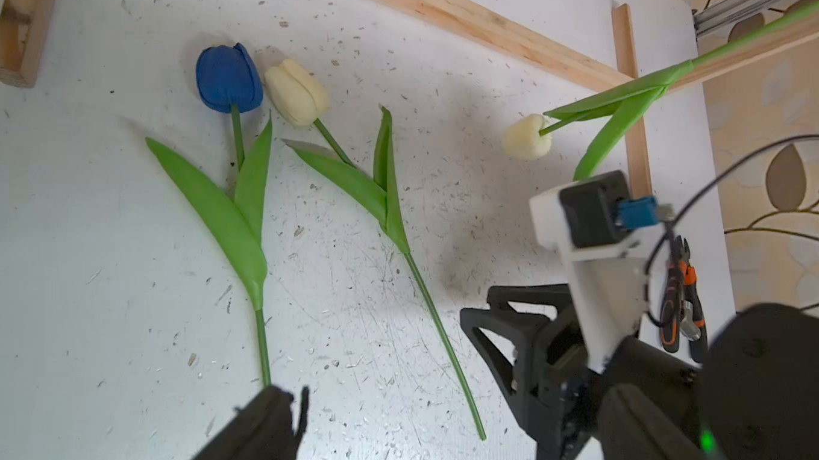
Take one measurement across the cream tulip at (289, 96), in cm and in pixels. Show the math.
True size ≈ 3.5 cm
Edge pixels: (276, 109), (311, 75)
Size in the image = sqrt((311 - 276)^2 + (109 - 75)^2) = 49 px
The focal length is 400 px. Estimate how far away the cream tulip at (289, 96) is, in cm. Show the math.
Depth = focal length * true size / size in the image = 400 * 3.5 / 49 = 28.6 cm
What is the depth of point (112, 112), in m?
0.242
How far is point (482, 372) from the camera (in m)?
0.355
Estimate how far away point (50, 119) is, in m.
0.225
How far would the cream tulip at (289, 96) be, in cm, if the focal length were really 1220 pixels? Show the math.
Depth = focal length * true size / size in the image = 1220 * 3.5 / 49 = 87.1 cm
